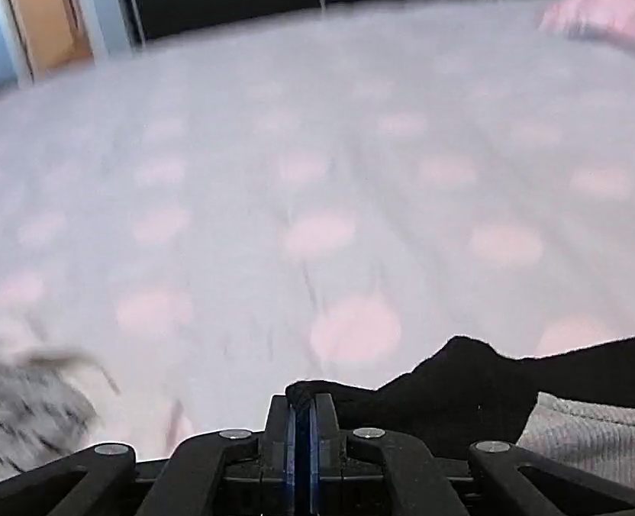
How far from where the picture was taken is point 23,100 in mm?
1134

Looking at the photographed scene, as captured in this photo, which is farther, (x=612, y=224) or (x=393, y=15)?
(x=393, y=15)

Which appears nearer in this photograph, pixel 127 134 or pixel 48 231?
pixel 48 231

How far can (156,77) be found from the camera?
106.0 cm

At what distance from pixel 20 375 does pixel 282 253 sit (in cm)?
26.1

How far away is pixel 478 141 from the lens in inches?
26.85

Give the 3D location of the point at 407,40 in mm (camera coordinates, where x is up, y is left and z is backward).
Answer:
(423, -176, -1055)

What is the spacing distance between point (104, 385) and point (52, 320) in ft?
0.475

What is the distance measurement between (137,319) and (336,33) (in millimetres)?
853

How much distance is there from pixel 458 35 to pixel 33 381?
39.16 inches

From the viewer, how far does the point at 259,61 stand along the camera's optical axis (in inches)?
40.67

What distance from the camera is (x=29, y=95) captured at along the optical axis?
1.155m

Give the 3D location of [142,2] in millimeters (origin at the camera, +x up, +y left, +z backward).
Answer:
(962, 652, -1944)

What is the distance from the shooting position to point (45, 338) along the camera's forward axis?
479 millimetres

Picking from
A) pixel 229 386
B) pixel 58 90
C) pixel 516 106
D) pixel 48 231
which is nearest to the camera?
pixel 229 386

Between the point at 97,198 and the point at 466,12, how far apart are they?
3.088 ft

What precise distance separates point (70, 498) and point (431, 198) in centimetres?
54.5

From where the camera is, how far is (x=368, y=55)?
3.270 feet

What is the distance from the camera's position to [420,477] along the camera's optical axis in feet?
0.281

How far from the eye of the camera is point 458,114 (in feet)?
2.470

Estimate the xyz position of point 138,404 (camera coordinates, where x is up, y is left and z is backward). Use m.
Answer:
(-0.102, 0.126, -0.382)

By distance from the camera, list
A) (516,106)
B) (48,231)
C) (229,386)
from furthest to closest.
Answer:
(516,106), (48,231), (229,386)

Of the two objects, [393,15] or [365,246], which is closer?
[365,246]
